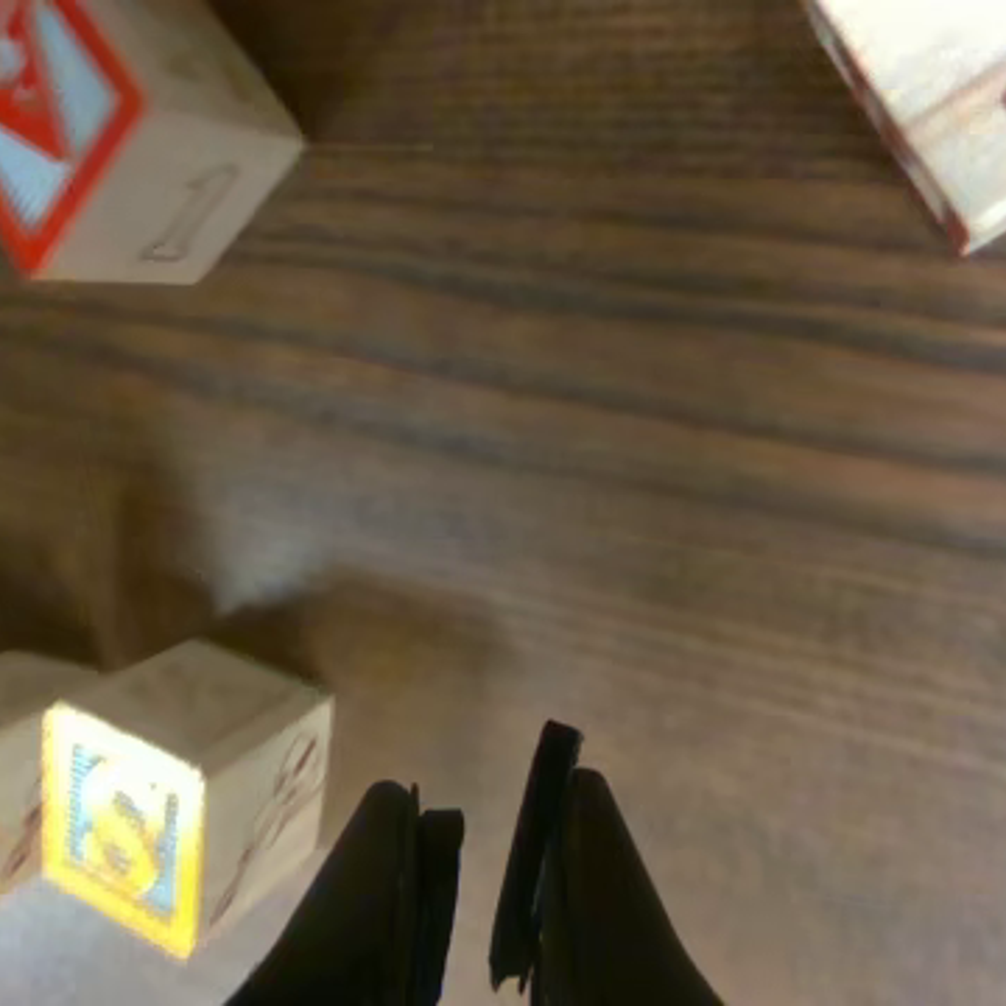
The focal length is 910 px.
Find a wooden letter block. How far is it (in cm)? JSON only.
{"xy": [183, 750], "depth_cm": 12.6}
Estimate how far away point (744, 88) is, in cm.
10.4
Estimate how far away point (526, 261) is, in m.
0.121
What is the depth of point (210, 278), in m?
0.147
